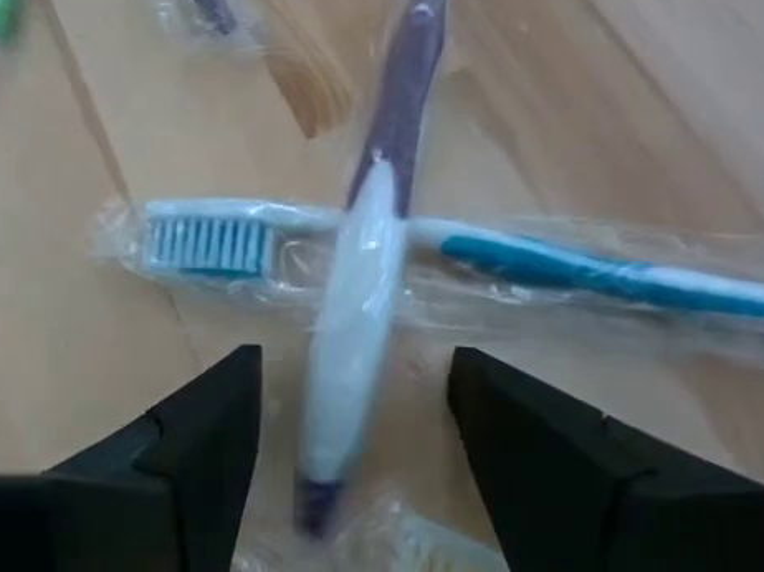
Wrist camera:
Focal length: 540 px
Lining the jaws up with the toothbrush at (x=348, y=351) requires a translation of 3 millimeters to the left and 5 millimeters up.
